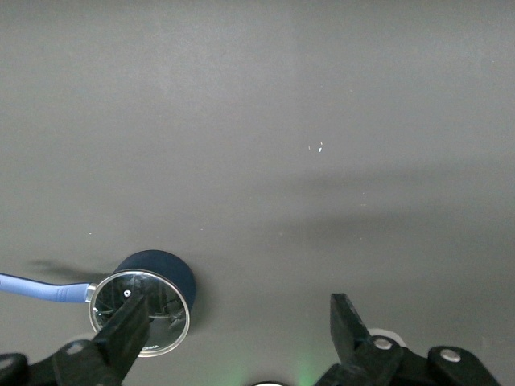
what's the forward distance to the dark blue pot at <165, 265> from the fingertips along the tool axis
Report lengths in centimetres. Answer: 38.2
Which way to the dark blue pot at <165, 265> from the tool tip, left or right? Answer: left
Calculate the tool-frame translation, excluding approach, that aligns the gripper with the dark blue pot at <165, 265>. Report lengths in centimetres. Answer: 15.9 to the left, then 9.5 down
